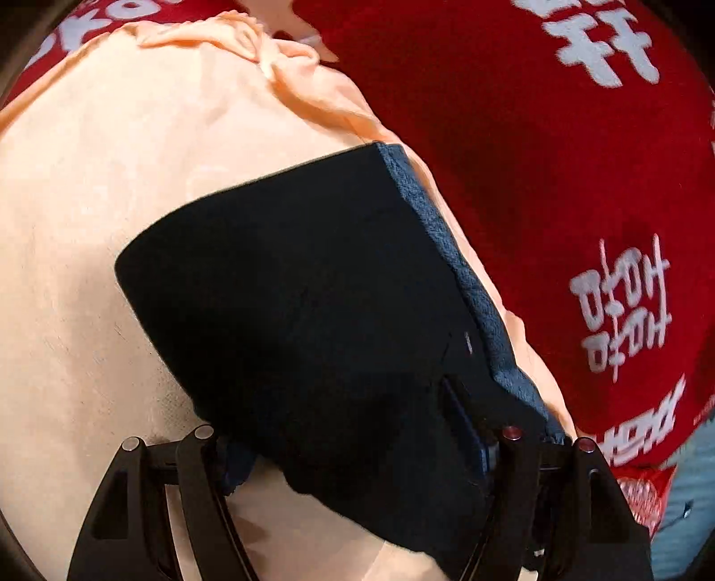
Prompt: Tell me how far into the scene the red cloth at (559, 179) sits, measured from the camera. In centimeters, please. Return JSON.
Response: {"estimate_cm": 14.7}

Prompt: Could you figure out which of the surface at (374, 279) and the surface at (170, 348) is farther away? Return JSON.
Response: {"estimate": "surface at (374, 279)"}

Prompt: How far is the red cloth at (559, 179) from the surface at (317, 513) (centimeters)? Return JSON.
Response: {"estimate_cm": 25.7}

Prompt: As seen in the photo, which lies farther from the camera: the surface at (200, 259) or the surface at (275, 95)? Return JSON.
Response: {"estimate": "surface at (275, 95)"}

Prompt: What's the z-distance of the surface at (317, 513) from the camera (centimeters)? Return JSON.
Response: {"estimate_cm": 10.1}

